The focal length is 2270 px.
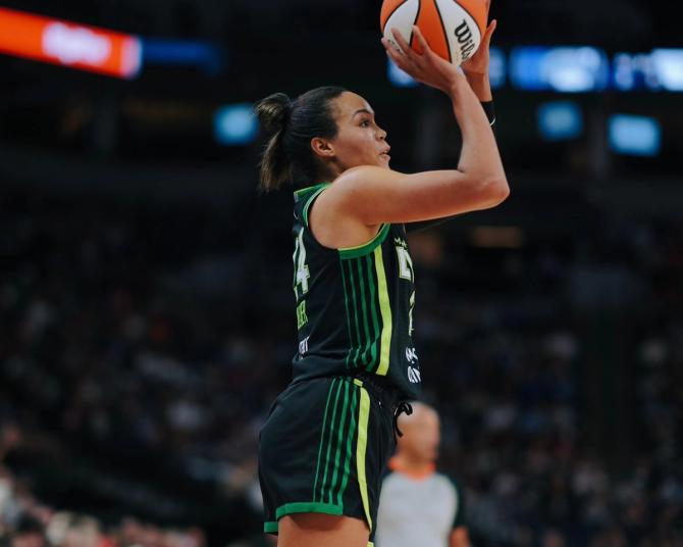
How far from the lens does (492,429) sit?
3531 centimetres

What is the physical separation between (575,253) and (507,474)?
12541 mm

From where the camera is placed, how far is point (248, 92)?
4344 cm

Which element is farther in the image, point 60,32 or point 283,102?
point 60,32

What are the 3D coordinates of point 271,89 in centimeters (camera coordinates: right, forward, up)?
(-128, 4144, 336)

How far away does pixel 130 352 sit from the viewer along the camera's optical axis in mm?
37125

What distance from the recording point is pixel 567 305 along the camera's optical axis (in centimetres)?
4178

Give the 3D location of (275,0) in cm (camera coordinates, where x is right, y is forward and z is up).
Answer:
(-124, 4287, 516)

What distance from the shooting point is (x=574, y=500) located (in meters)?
30.4

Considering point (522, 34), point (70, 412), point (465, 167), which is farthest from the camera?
point (522, 34)

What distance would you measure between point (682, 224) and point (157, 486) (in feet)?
54.8

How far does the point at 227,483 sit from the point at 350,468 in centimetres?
2167

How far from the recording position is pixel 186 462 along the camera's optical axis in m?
30.8

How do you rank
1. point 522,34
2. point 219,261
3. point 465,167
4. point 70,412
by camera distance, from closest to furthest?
point 465,167
point 70,412
point 522,34
point 219,261

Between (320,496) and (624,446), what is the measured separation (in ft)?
99.5

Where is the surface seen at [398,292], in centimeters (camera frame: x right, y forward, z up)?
(18, 729, -6)

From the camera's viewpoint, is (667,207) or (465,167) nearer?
(465,167)

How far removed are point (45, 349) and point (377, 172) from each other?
28634 mm

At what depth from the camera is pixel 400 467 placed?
12820 millimetres

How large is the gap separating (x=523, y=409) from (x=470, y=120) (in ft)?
96.8

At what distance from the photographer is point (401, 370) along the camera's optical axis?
7207 mm

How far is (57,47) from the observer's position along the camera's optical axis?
37.6 m

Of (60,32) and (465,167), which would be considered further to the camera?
(60,32)
